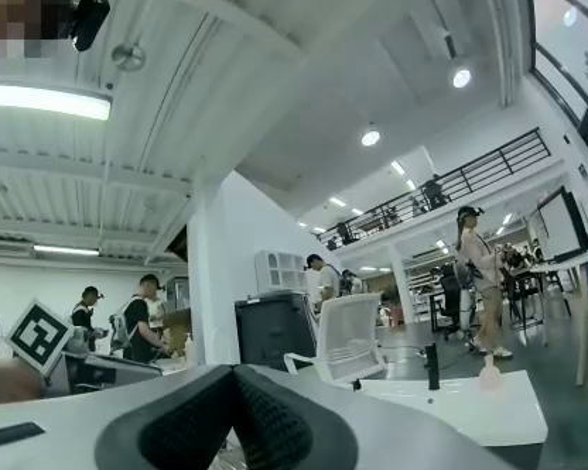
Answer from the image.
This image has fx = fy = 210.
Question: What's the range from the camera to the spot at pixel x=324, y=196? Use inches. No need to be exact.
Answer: 270 inches

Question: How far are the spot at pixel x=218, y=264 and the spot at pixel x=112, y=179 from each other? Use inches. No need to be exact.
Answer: 61 inches

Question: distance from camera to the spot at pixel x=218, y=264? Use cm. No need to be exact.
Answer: 193 centimetres

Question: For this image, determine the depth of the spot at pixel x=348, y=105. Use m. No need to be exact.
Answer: 4.73 metres

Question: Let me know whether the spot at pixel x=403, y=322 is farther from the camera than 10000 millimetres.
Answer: No

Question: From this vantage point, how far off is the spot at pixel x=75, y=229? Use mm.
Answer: 2425 millimetres

